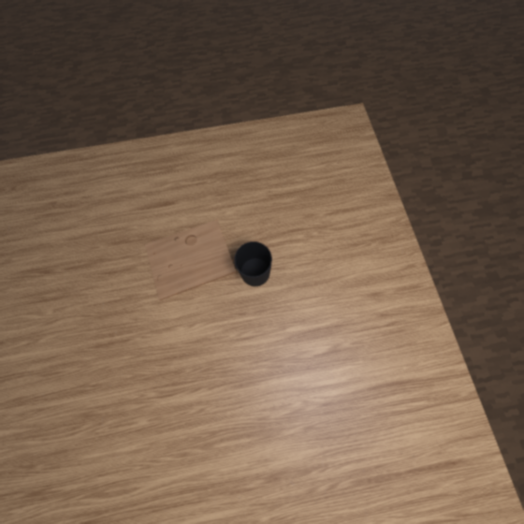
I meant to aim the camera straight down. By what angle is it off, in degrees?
17
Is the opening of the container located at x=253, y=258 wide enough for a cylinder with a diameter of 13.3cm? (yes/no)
no
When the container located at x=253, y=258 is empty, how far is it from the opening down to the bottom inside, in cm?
10.6
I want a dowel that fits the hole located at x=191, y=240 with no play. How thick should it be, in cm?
3.1
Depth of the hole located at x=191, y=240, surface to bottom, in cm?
1.1
